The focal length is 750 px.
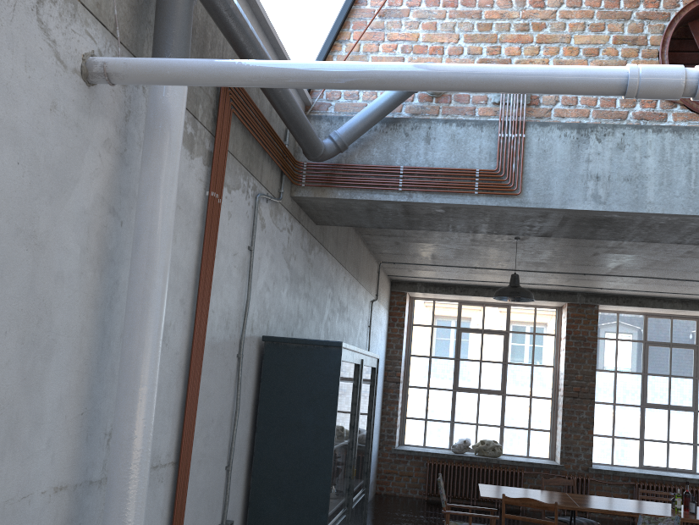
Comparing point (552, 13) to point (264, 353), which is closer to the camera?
point (264, 353)

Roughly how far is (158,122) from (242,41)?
1.09 meters

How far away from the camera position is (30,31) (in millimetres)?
2397

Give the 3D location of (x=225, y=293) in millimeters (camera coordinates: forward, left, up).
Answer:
(4467, 738, -184)

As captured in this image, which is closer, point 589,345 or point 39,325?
point 39,325

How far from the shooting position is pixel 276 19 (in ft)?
16.7

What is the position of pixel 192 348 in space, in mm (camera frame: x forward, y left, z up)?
(3877, 813, -445)

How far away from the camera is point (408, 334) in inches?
574

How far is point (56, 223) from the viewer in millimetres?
2606

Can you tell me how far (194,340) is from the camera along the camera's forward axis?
3.88 metres

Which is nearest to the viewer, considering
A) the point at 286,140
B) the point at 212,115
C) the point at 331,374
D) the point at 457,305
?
the point at 212,115

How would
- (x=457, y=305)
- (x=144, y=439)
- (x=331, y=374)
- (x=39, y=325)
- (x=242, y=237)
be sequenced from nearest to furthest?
1. (x=39, y=325)
2. (x=144, y=439)
3. (x=242, y=237)
4. (x=331, y=374)
5. (x=457, y=305)

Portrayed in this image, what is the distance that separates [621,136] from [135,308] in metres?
4.12

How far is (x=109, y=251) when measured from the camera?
3.00 m

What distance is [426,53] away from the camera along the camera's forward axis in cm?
604

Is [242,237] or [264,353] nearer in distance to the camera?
[242,237]

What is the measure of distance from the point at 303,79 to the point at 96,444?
5.41 feet

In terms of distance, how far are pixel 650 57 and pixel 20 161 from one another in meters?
4.91

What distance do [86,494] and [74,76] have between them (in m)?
1.59

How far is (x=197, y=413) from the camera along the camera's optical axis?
13.5 feet

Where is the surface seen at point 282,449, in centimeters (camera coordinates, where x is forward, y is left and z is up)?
(506, 46, -127)

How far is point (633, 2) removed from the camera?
585 cm

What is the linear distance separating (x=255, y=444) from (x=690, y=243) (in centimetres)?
403
